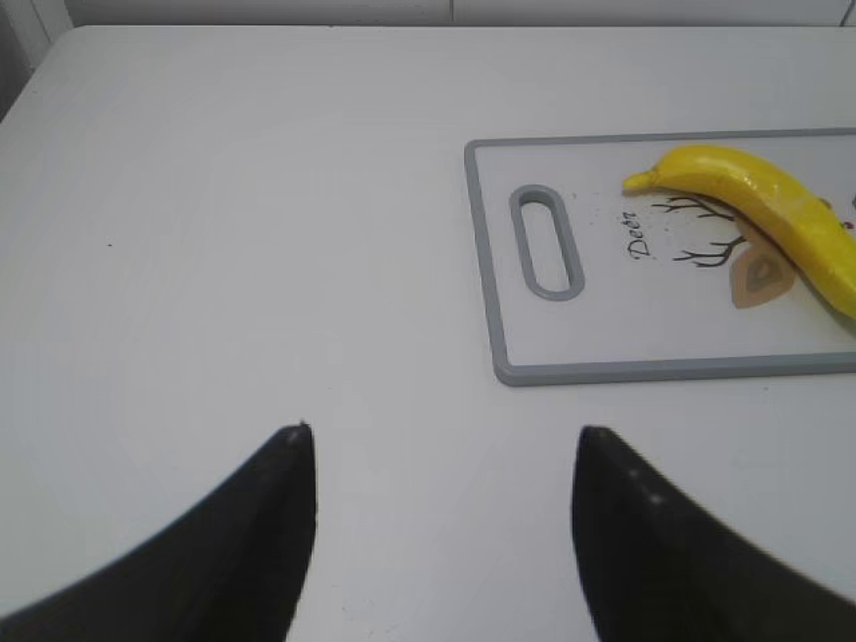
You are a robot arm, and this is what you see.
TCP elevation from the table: 224mm
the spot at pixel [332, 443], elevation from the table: 0mm
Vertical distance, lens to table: 338mm
